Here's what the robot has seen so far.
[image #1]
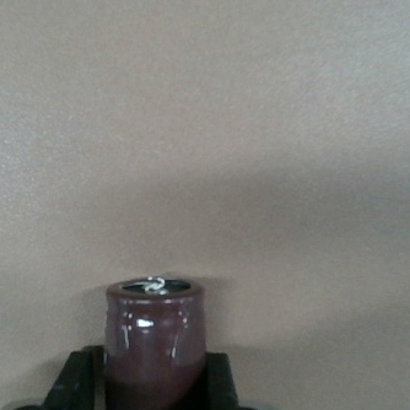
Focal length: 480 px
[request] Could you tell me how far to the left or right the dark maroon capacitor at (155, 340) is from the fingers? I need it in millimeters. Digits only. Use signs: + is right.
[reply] 4
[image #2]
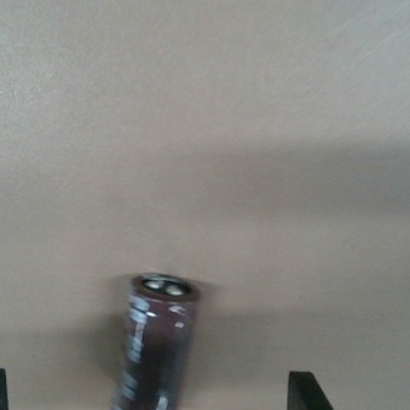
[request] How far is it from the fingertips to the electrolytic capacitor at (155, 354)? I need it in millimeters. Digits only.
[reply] 26
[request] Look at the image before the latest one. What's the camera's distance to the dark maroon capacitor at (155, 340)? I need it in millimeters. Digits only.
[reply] 137
